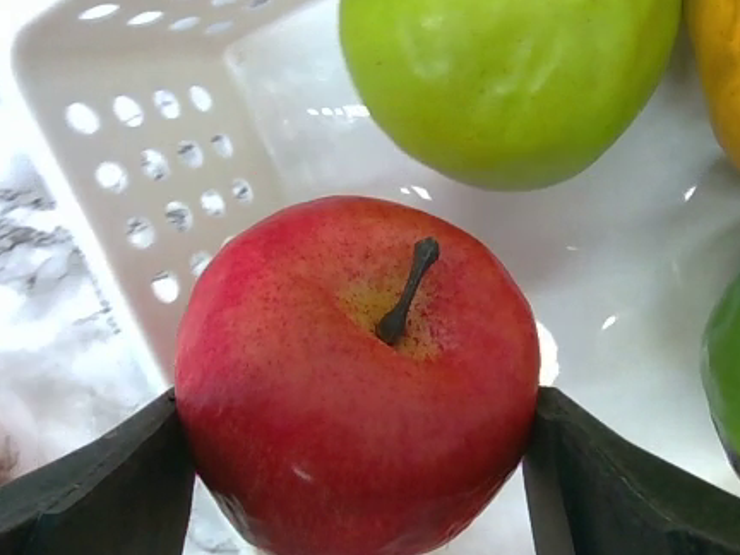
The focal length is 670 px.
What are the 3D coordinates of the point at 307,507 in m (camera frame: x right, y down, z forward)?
(-0.011, 0.039, 0.112)

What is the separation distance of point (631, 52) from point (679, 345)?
0.346 feet

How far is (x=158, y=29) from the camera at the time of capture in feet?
0.588

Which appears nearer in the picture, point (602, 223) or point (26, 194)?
point (602, 223)

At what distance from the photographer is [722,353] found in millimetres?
148

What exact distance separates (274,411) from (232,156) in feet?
0.394

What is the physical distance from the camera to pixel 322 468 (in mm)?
110

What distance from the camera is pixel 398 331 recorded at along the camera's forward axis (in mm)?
119

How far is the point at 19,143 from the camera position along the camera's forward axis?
0.268m

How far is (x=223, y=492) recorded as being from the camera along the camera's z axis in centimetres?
12.1

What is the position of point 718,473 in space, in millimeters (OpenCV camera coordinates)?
(112, 63, 207)

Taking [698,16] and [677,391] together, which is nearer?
[698,16]

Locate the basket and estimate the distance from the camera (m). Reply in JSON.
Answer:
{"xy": [120, 158], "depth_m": 0.174}

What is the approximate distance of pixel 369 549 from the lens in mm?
116

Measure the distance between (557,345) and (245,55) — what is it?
0.136m

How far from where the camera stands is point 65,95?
0.163m

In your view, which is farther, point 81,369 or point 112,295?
point 81,369

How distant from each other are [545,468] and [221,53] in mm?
162
